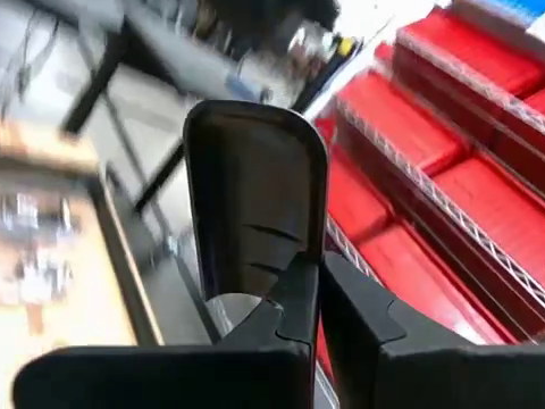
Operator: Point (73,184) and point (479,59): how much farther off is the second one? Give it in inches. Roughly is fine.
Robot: 20
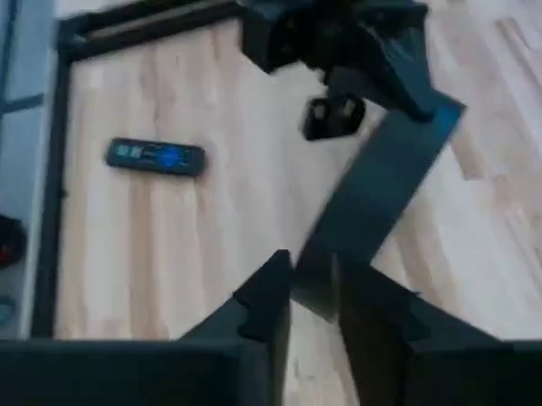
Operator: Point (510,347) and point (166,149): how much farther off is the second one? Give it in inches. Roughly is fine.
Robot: 17
